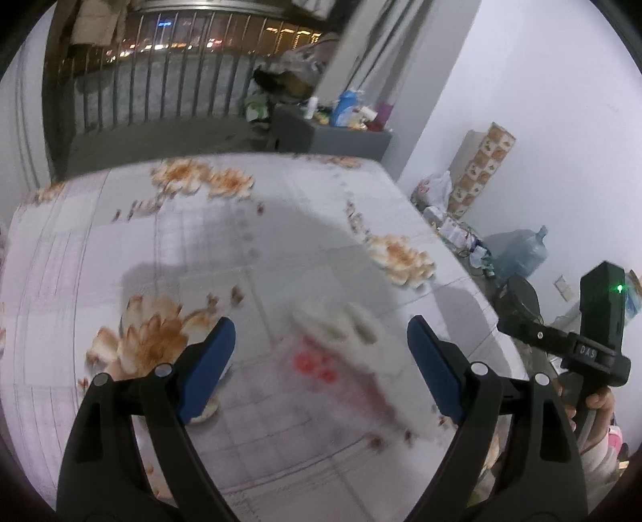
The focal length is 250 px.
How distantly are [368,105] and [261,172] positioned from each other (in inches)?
45.52

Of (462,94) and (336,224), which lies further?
(462,94)

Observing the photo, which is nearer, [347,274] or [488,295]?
[347,274]

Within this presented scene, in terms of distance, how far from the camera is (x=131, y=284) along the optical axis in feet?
0.609

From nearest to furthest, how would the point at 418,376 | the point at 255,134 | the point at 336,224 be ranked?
the point at 418,376 < the point at 336,224 < the point at 255,134

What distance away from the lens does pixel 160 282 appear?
0.659ft

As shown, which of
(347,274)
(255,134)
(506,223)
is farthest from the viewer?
(255,134)

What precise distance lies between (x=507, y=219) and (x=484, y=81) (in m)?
0.942

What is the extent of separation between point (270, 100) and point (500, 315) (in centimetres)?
210.5

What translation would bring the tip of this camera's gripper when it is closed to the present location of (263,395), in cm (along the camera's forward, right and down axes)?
(3.6, -4.6, 7.4)

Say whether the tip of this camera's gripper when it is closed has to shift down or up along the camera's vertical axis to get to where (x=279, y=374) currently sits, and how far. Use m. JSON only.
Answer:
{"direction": "down", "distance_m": 0.062}

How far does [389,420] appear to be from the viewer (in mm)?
176

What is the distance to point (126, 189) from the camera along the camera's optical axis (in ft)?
0.862

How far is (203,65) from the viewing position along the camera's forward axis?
56.74 inches

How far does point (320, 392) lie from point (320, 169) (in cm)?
37.0

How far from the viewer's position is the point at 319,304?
0.244 m

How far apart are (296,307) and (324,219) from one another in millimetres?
153

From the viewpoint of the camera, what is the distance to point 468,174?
1368mm

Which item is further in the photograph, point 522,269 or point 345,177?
point 522,269

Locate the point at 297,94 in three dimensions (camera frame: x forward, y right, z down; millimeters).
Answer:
(1306, -159, -1017)

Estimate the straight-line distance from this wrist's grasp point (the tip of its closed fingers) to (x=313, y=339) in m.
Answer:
0.094

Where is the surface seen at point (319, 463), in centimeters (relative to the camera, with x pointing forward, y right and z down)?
(13.7, -0.2, 15.7)

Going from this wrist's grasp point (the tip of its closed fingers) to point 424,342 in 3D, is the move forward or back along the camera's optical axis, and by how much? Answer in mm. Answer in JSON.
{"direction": "back", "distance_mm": 39}

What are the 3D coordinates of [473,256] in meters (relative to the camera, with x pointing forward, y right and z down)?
(1.304, 0.917, 0.005)

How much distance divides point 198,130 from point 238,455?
2.038m

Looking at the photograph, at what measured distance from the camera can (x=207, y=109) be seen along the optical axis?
1779mm

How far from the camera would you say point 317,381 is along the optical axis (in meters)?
0.188
